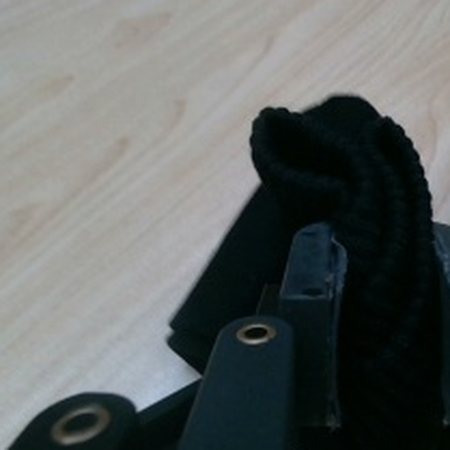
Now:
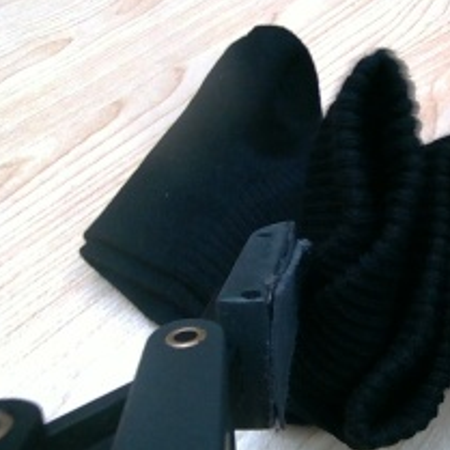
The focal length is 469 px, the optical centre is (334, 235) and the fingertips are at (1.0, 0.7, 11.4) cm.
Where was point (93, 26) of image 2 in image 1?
[93, 62]
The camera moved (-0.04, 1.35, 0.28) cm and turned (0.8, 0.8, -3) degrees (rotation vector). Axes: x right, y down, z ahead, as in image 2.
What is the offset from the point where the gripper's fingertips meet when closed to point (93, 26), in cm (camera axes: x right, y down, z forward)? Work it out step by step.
In image 1: (93, 62)
Lens distortion: small
Corrected for the turn = (93, 62) rotated by (-0.8, -0.8, 3) degrees = (95, 56)
Disparity in y = 56 − 26 = 30 px
Pixels from centre = 56 − 235 = -179 px
Depth = (focal length × move down − pixels from centre × move ahead) / disparity = (469 × 1.35 − (-179) × 0.28) / 30 = (633.15 − (-50.12)) / 30 = 683.27 / 30 = 22.8 cm
Right of the camera = (x − centre x) × depth / focal length = (93 − 334) × 22.8 / 469 = -11.7 cm
Down from the camera = (y − centre y) × depth / focal length = (26 − 235) × 22.8 / 469 = -10.2 cm
From the fingertips = (right, down, depth) − fingertips = (-11.7, -10.2, 22.8) − (1.0, 0.7, 11.4) = (-12.7, -10.9, 11.4) cm
Would the fingertips close on that exact spot? no
